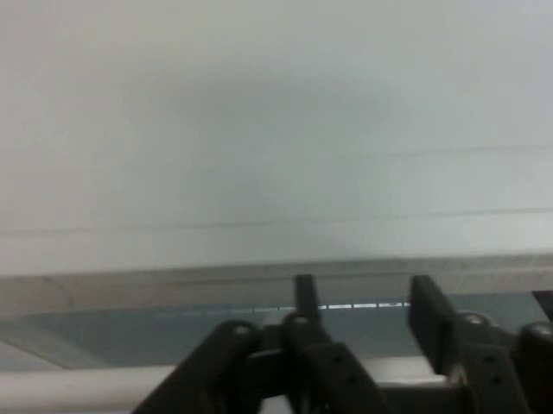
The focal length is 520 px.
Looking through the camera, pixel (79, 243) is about 23.3 cm away.
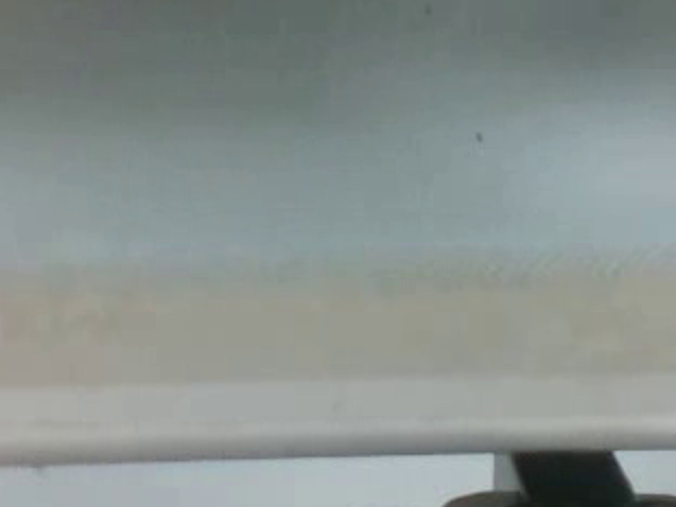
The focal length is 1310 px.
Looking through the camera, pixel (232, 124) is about 37.4 cm away.
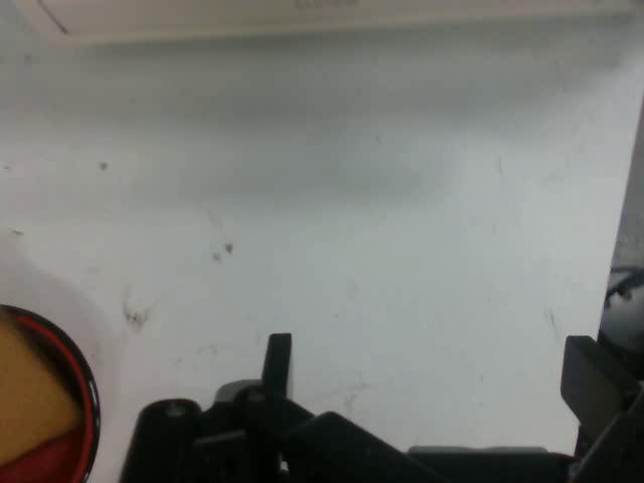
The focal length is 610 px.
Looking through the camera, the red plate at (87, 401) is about 40.5 cm away.
